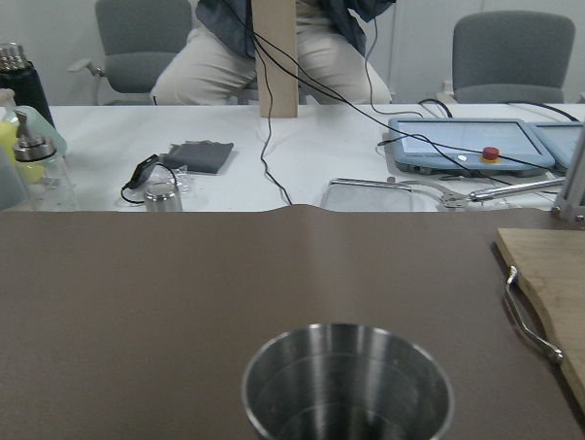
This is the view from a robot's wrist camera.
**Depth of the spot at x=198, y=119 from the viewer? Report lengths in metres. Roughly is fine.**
1.12

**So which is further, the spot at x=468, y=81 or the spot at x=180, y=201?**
spot at x=468, y=81

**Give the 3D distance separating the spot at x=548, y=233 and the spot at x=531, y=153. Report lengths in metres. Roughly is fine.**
0.43

